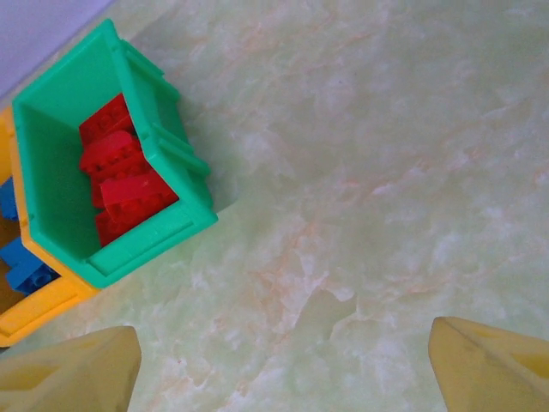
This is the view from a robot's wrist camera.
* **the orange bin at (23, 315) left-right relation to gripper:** Left
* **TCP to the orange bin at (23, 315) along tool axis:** 15 cm
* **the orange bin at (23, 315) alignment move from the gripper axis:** Left by 22 cm, then down by 13 cm
